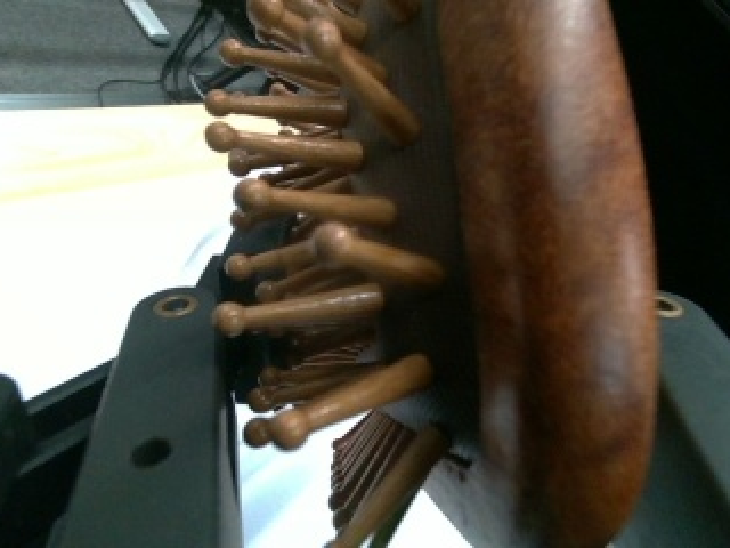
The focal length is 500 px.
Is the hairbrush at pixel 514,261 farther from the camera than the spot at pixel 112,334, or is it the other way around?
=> The spot at pixel 112,334 sits farther back.
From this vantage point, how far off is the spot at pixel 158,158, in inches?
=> The depth is 16.4 inches.
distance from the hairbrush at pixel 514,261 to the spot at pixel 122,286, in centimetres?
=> ~33.0 centimetres
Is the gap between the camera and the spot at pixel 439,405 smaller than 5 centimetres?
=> No
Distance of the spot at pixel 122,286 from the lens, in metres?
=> The depth is 0.329 metres.
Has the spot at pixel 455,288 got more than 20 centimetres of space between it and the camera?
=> No
